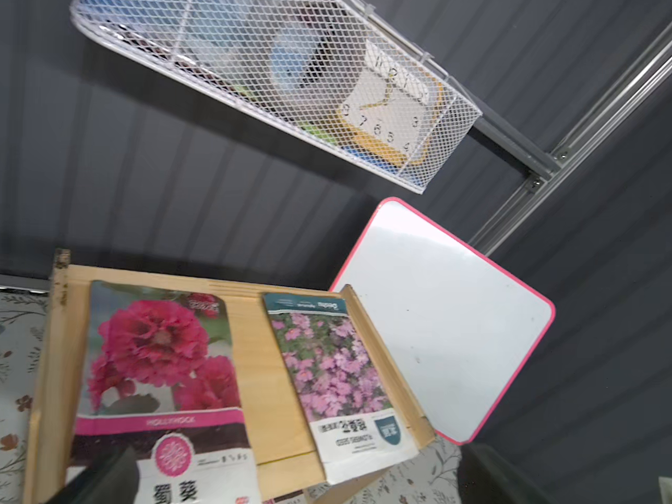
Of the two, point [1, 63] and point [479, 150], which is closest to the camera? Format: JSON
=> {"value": "point [1, 63]"}
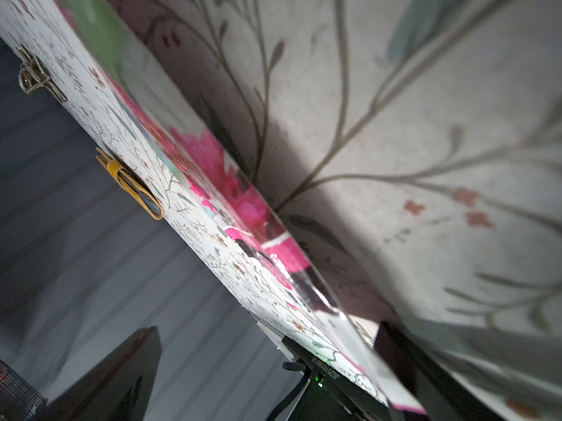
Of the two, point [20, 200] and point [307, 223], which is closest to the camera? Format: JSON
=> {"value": "point [307, 223]"}
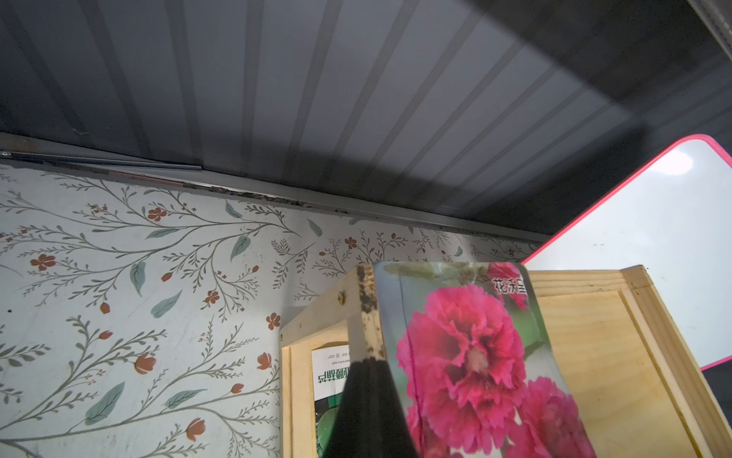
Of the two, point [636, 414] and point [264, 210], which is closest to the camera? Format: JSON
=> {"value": "point [636, 414]"}
